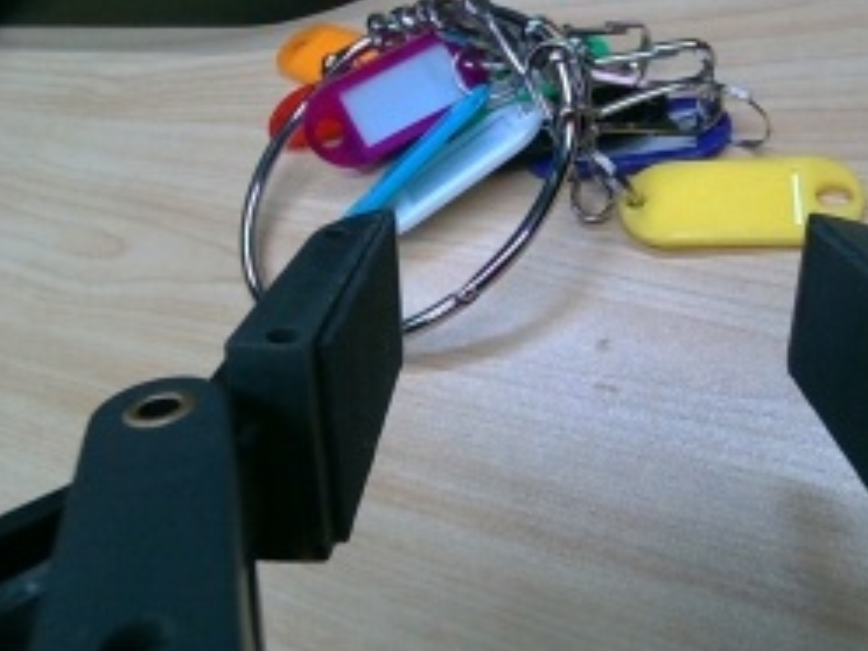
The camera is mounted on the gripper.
[request] What is the true length of the yellow tag located at [712, 201], not its size in pixels?
[reply] 4.6 cm
